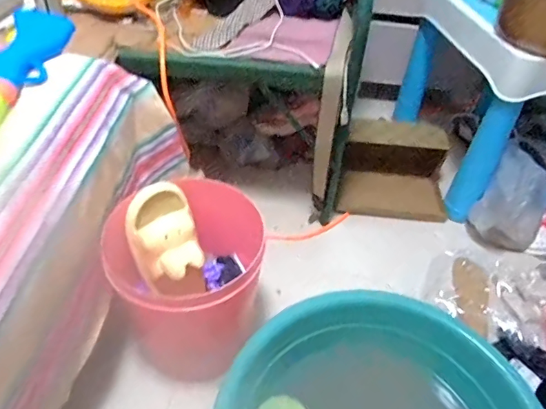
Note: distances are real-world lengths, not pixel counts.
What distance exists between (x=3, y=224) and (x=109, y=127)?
8.76 inches

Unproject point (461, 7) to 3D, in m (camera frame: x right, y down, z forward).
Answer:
(0.426, -0.447, 0.984)

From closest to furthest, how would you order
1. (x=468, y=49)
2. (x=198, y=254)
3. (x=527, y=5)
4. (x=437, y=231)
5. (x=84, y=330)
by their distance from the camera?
(x=84, y=330) < (x=198, y=254) < (x=527, y=5) < (x=468, y=49) < (x=437, y=231)

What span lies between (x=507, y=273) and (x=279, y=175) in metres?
0.582

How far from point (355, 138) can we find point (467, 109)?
37.4 cm

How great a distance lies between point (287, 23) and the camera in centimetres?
96.5

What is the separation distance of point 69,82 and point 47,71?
39 millimetres

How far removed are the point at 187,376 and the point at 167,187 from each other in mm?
335

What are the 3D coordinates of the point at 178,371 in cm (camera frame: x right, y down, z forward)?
(-16.5, 29.1, 79.0)

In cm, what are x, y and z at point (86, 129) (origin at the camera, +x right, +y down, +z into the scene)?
(-25.7, -10.5, 62.7)

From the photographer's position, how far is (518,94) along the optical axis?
0.885 metres

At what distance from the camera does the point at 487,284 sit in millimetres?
923

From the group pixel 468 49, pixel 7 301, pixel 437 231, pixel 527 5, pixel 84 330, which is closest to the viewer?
pixel 7 301

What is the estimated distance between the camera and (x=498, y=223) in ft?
3.235

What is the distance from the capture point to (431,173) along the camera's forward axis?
1.110 meters

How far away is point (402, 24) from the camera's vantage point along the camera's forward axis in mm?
1217

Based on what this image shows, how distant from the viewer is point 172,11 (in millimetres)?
964

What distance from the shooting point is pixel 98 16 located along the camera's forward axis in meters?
0.910

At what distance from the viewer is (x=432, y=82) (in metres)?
1.299

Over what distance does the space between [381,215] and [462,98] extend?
441 mm

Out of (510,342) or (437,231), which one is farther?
(437,231)

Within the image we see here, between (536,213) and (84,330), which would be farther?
(536,213)

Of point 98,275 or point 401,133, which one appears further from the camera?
point 401,133
